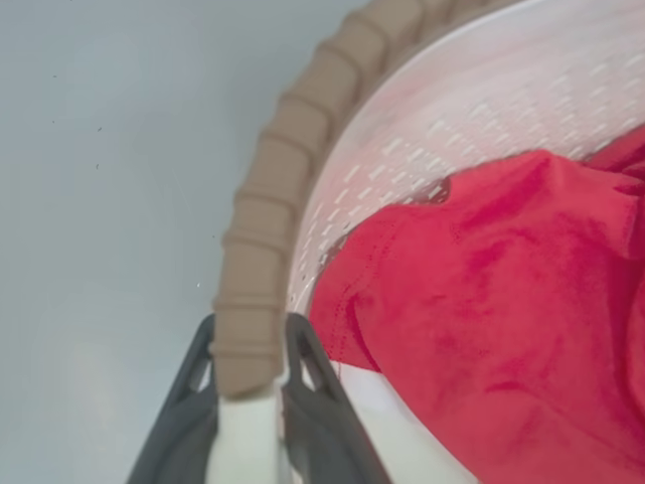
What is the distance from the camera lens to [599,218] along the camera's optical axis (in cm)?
18.9

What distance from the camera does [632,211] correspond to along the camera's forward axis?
0.188 meters

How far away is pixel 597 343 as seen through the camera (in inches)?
7.77

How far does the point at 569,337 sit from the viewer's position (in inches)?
7.79

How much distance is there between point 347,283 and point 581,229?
0.304 feet

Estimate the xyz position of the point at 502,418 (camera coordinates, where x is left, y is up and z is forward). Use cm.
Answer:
(-6.8, -6.7, 19.2)

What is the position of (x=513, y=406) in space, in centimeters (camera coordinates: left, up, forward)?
(-7.2, -6.2, 19.2)

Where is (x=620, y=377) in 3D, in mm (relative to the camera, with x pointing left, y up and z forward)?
(-113, -52, 196)

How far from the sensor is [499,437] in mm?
191

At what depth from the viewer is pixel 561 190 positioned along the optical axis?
186mm

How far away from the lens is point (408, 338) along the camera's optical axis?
19.3 cm

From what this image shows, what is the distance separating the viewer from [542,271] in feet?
0.651

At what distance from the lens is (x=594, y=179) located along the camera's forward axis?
187mm
